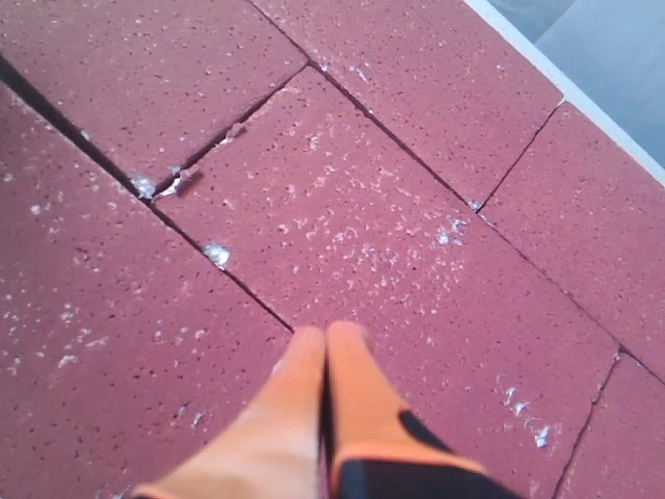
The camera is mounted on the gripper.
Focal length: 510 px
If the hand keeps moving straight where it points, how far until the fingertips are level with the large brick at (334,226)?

144 millimetres

